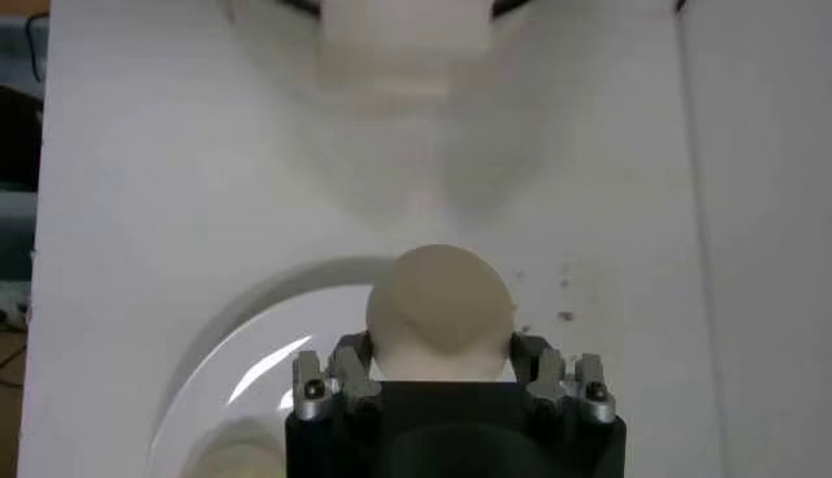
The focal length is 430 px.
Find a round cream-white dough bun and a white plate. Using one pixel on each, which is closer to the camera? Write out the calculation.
Round cream-white dough bun: pixel (440, 309), depth ≈ 21.9 cm
White plate: pixel (232, 402), depth ≈ 33.8 cm
Depths: 21.9 < 33.8
Closer to the camera: round cream-white dough bun
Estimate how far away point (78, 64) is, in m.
0.363
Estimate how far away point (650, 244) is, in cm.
41.8
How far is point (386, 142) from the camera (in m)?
0.392
